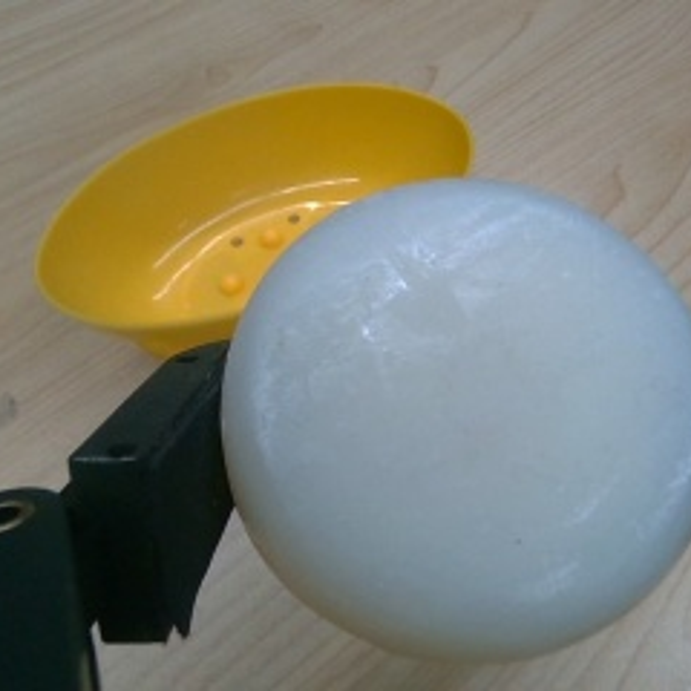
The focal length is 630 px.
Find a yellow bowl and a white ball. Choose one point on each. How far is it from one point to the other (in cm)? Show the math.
Yellow bowl: at (177, 226), depth ≈ 19.8 cm
White ball: at (473, 401), depth ≈ 6.6 cm
Offset across the image ≈ 8.9 cm
Depth offset = 19.8 − 6.6 = 13.2 cm
Distance = √(offset across the image² + depth offset²) = √(8.9² + 13.2²) = 15.9 cm
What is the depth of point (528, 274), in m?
0.070
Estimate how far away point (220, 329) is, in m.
0.157
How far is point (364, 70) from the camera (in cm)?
28.5
